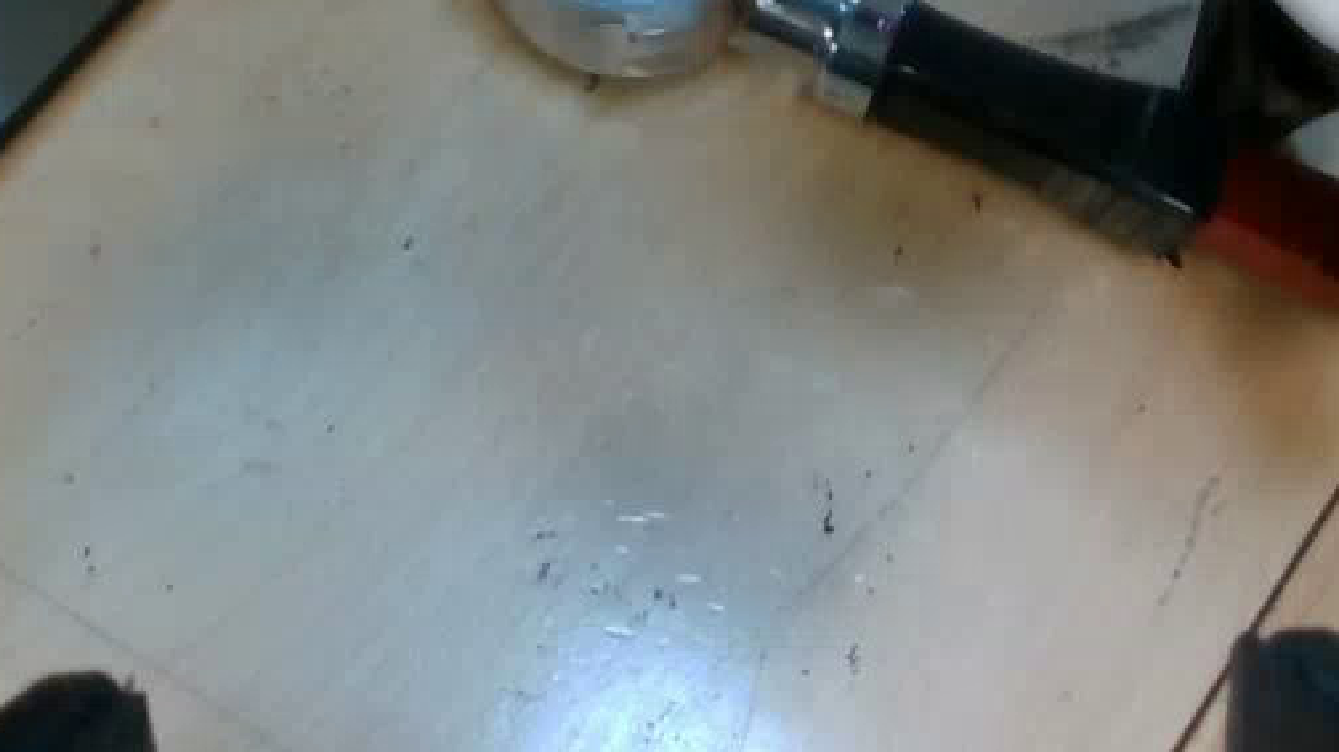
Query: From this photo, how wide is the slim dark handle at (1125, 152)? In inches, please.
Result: 1.0
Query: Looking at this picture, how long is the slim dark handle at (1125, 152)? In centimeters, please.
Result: 6.7
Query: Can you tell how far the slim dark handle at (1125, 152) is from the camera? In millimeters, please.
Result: 309
